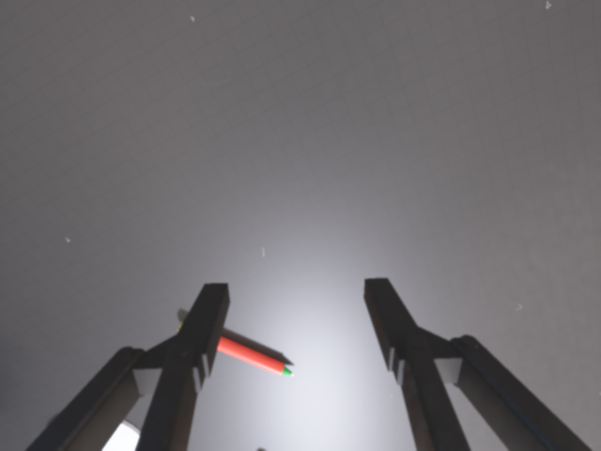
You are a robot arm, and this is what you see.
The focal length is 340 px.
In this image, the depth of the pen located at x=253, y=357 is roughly 28.0 cm.
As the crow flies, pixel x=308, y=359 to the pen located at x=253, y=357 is 4.8 cm.
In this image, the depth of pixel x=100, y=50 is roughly 19.0 cm.
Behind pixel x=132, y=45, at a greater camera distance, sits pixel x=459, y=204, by 4.0 cm.
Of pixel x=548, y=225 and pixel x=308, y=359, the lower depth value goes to pixel x=548, y=225.
